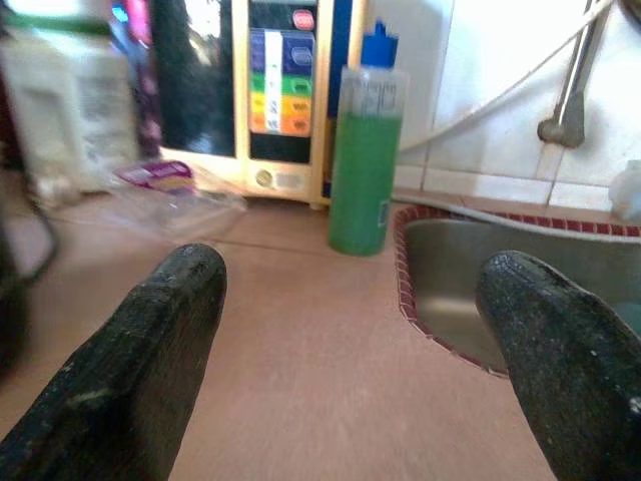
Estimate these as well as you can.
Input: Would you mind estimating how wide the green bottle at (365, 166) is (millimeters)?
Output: About 54 mm
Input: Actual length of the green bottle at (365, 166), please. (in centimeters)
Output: About 20 cm
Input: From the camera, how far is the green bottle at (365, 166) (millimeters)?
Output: About 352 mm
